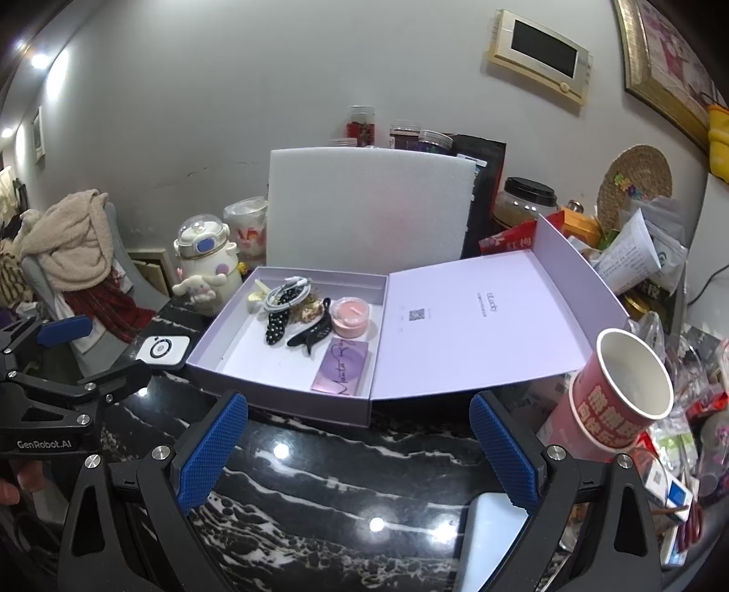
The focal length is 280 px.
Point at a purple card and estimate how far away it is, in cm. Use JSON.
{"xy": [342, 364], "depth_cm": 33.8}
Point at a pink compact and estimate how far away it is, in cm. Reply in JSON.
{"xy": [350, 313], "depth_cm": 39.2}
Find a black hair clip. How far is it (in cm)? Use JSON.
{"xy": [317, 331], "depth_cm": 37.7}
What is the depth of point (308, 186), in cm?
42.6
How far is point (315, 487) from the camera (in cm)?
23.8
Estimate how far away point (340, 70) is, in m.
0.44
